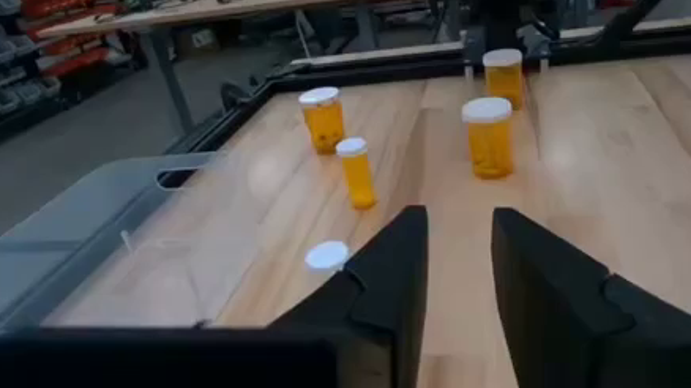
Q1. To slide the small bottle at [352, 150] horizontally in the image until it touches the white cap at [489, 109], which way does the small bottle at [352, 150] move, right or left?
A: right
B: left
A1. A

Q2. Looking from the camera, where would a wedge on the white cap at [489, 109] stop it from drifting sideways into the small bottle at [352, 150], right or left?
A: left
B: right
A2. A

